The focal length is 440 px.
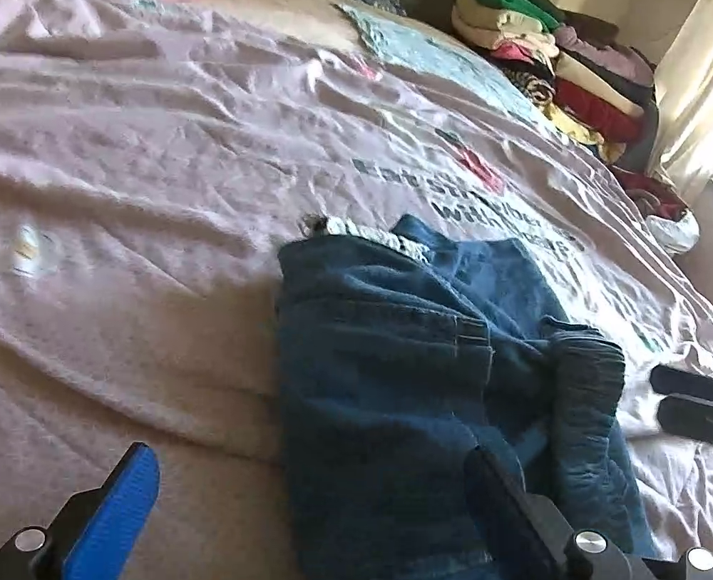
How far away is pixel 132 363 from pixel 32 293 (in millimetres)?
59

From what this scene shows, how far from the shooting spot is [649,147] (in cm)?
157.6

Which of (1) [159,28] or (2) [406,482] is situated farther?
(1) [159,28]

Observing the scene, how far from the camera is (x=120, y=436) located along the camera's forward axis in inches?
4.92

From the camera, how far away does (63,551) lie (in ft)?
0.18

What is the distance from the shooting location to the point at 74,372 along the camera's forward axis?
13.2 cm

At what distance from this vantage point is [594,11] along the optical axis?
6.390 feet

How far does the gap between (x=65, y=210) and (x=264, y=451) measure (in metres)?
0.16

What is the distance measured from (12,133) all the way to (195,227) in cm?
14.5

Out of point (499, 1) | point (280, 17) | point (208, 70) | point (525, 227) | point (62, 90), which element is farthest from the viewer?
point (499, 1)

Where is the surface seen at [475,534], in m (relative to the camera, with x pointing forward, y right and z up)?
(0.116, 0.039, -0.073)

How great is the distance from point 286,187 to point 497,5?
1.80 meters

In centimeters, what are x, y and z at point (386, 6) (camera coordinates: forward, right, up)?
(157.9, 15.6, 120.6)

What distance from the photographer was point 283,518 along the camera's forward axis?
13.1 cm

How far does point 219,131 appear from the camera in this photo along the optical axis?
27.5 cm

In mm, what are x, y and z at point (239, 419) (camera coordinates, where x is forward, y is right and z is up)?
(148, -42, -46)

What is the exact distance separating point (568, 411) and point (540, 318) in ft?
0.32

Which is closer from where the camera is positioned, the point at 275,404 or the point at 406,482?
the point at 406,482

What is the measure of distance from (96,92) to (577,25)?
79.59 inches

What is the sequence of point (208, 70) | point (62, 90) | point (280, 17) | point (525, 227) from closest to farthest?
point (62, 90), point (208, 70), point (525, 227), point (280, 17)

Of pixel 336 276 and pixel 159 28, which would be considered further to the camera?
pixel 159 28

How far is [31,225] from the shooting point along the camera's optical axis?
171 mm

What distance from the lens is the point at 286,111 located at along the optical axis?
33.4cm
